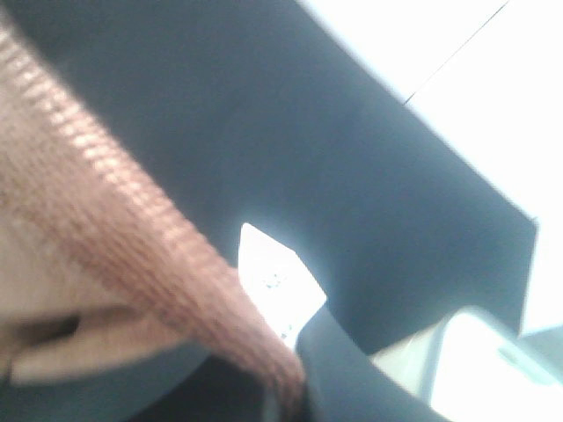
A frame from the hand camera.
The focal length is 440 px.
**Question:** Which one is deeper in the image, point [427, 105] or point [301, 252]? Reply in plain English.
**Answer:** Of point [301, 252] and point [427, 105], the camera is farther from point [427, 105].

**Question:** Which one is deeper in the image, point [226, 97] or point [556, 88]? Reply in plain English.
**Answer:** Of point [556, 88] and point [226, 97], the camera is farther from point [556, 88].

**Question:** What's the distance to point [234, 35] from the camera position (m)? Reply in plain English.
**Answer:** From the lens, point [234, 35] is about 0.789 metres away.

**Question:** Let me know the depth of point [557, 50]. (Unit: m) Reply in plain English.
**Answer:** In camera coordinates, point [557, 50] has a depth of 0.859 metres.

